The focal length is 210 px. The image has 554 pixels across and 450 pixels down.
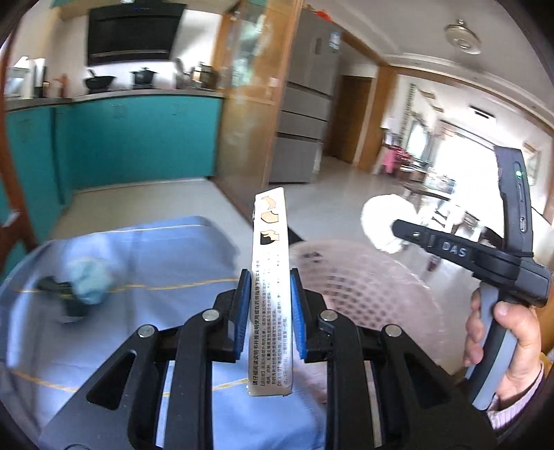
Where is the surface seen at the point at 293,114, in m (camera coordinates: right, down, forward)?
(0.219, -0.977, 1.731)

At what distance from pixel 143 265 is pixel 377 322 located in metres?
0.426

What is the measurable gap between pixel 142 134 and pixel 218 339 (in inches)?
67.58

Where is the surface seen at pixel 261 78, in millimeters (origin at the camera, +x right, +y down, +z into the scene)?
(-40, -846, 1041)

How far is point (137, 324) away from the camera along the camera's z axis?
0.202 meters

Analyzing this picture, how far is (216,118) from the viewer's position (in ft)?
5.148

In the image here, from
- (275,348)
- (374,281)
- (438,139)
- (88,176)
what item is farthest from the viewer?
(438,139)

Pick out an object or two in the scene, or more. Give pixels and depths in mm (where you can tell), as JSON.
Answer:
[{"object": "flat white medicine box", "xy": [271, 276], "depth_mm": 114}, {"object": "basket", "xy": [350, 276], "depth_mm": 381}, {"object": "dark crumpled wrapper", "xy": [81, 288]}]

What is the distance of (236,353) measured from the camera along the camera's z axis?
6.3cm

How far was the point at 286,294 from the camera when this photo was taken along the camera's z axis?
0.344 ft

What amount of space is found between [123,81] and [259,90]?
4.376 ft

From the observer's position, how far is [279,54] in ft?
2.835

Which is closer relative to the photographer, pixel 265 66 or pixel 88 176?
pixel 265 66

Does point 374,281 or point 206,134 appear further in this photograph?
point 206,134

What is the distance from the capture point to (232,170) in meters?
1.499

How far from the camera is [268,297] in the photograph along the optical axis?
0.106m

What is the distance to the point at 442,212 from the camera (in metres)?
1.583

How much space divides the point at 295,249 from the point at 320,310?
23.1cm
